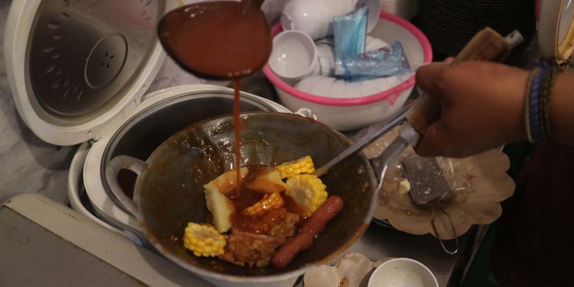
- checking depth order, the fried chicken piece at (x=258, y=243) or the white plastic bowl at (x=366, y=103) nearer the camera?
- the fried chicken piece
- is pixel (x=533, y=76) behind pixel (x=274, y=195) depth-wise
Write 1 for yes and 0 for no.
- 0
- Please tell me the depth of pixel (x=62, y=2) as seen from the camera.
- ~67.6 cm
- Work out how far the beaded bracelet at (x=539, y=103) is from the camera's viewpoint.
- ~61.0 cm
